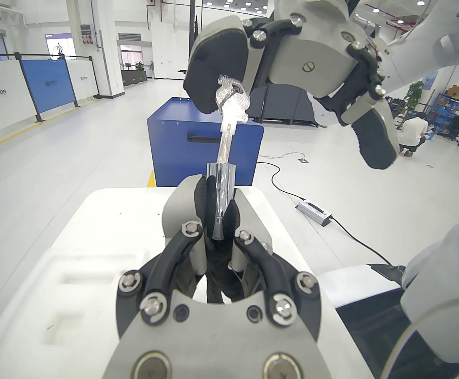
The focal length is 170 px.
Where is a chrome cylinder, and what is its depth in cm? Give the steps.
Position in the image: (223, 173)
Edge pixels: (217, 239), (221, 163)
Size in pixels = √((221 - 217)² + (239 - 163)²) = 76 px
Physical size ≈ 4.7 cm
Depth = focal length · physical size / size in pixels = 170 · 4.7 / 76 = 10.5 cm
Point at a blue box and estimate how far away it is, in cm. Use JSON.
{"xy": [184, 136], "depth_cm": 59.8}
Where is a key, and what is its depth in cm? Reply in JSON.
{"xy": [231, 98], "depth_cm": 11.9}
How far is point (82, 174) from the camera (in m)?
1.69
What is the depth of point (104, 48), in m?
4.34
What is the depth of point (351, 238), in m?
1.31
